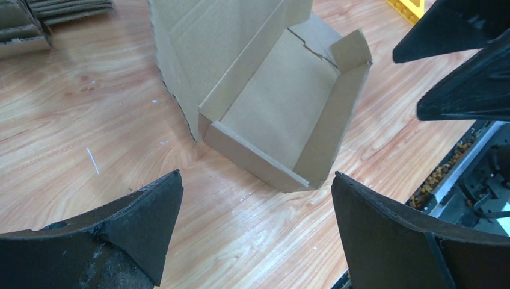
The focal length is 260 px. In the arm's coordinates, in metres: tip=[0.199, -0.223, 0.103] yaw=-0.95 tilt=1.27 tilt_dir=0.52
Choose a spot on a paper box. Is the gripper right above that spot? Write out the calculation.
Paper box: pixel (266, 96)
Spot straight below the gripper: (222, 201)
Offset right in the picture ≈ 0.041 m
Offset up in the picture ≈ 0.114 m
Picture right, in the arm's axes = (cos(yaw), sin(yaw)) = (cos(-0.95), sin(-0.95)) = (0.582, -0.813)
Picture up, in the arm's axes = (-sin(yaw), cos(yaw)) = (0.813, 0.582)
Move = offset right · picture right + offset up · picture up = 0.041 · (0.582, -0.813) + 0.114 · (0.813, 0.582) = (0.117, 0.033) m
Target = tip + move = (0.199, -0.223) + (0.117, 0.033) = (0.316, -0.190) m
Distance to move = √(0.117² + 0.033²) = 0.122 m
Lined up (within 0.02 m)? 0.122 ≥ 0.02, so no
